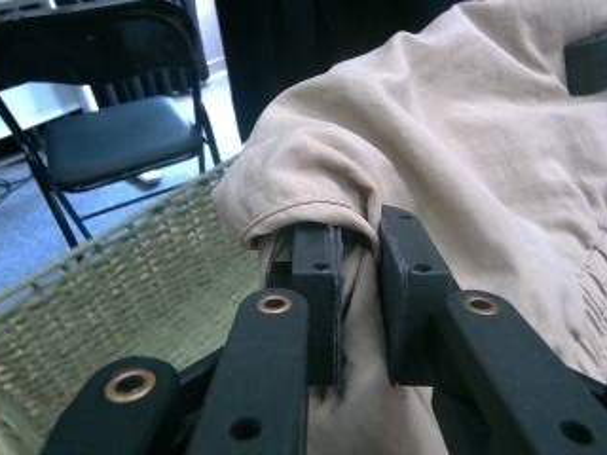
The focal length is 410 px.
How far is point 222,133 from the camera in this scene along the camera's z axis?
77.86 inches

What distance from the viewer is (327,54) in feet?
4.77

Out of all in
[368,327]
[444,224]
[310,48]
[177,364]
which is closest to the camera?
[368,327]

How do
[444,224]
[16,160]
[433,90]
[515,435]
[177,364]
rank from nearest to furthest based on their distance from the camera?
[515,435] < [444,224] < [433,90] < [177,364] < [16,160]

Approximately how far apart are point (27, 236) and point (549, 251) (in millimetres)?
1729

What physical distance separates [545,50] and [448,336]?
0.17m

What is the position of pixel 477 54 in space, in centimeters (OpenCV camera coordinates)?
(7.5, -7.5, 17.5)

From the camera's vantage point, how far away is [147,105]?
1236 millimetres

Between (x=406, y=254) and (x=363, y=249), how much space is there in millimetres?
22

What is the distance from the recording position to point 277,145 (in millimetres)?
120

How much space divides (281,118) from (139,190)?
165.1 centimetres

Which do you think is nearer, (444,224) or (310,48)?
(444,224)

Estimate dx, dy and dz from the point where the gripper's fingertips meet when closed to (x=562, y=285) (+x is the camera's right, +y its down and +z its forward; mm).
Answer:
(66, 10, 10)

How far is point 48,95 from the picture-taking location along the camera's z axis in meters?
1.66

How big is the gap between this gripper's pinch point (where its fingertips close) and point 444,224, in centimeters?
3.0

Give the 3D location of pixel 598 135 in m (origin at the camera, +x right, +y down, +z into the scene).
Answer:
(0.127, -0.040, 0.173)

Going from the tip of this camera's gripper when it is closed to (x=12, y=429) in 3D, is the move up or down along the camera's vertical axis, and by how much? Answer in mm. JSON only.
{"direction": "down", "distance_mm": 104}

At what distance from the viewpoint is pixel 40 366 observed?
31.4 cm

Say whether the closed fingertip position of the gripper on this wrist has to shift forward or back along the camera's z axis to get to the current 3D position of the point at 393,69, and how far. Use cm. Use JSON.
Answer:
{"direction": "forward", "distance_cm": 4.9}

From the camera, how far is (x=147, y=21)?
82.0cm

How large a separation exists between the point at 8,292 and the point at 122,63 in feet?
2.31

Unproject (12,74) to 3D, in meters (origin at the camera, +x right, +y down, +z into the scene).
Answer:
(-0.554, -0.291, 0.794)

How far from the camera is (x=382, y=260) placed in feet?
0.31

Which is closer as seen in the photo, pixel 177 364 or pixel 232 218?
pixel 232 218

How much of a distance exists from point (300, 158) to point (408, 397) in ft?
0.22

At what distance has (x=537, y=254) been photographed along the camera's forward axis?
123 millimetres

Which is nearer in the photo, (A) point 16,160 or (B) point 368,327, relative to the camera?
(B) point 368,327
